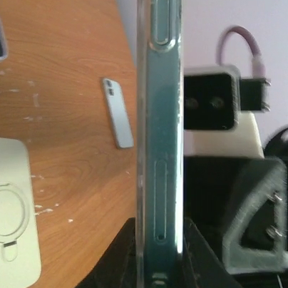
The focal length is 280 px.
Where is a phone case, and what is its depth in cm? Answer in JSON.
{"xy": [160, 103], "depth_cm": 6.5}
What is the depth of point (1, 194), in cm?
26.9
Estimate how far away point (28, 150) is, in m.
0.333
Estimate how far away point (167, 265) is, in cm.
6.5
